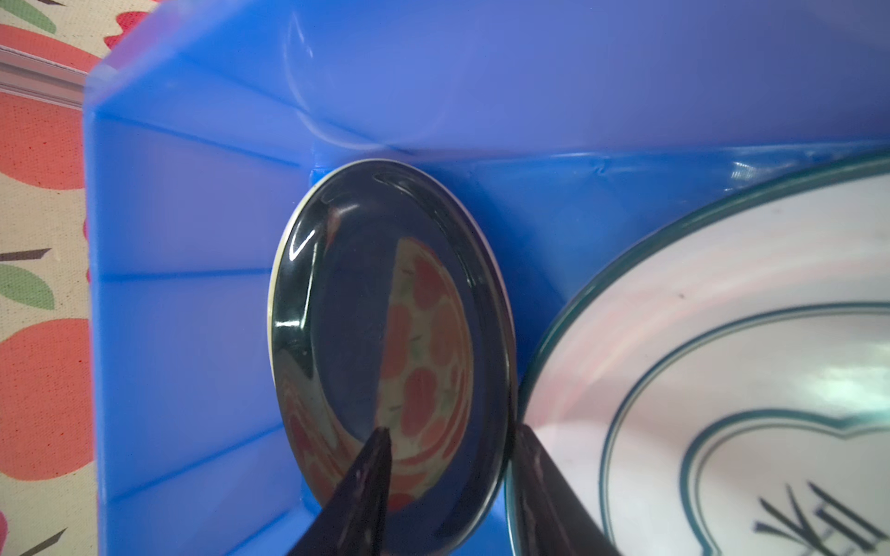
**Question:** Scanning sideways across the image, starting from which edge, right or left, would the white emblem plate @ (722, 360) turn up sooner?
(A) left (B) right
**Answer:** B

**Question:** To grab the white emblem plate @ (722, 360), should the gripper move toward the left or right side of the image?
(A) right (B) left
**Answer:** A

